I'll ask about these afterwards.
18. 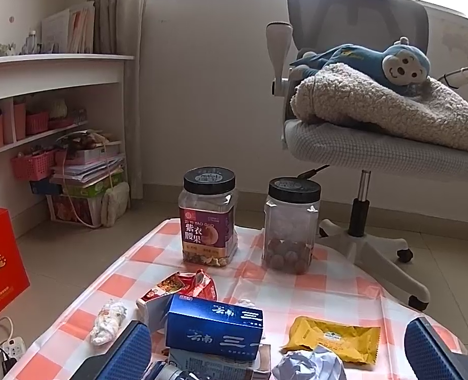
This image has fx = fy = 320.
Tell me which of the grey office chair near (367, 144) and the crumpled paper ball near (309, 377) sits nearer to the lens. The crumpled paper ball.
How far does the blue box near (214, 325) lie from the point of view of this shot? ~0.307 metres.
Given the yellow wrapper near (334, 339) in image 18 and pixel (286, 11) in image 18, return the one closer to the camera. The yellow wrapper near (334, 339) in image 18.
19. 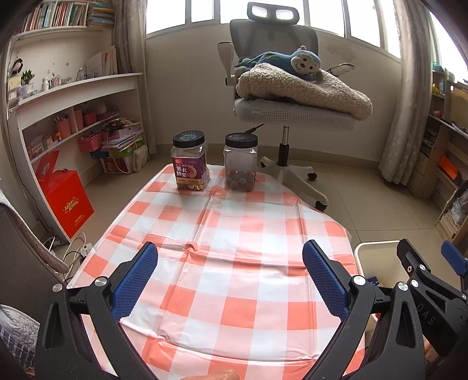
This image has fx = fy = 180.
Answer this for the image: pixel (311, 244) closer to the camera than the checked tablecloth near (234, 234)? Yep.
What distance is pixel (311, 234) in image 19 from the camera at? ~0.396 metres.
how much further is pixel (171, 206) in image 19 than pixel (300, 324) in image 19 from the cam ~0.269 metres.
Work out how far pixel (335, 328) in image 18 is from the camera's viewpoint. ~0.402 metres.
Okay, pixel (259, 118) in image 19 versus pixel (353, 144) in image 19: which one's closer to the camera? Pixel (259, 118) in image 19.
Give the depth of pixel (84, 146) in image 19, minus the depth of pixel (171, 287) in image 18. 0.530 metres.
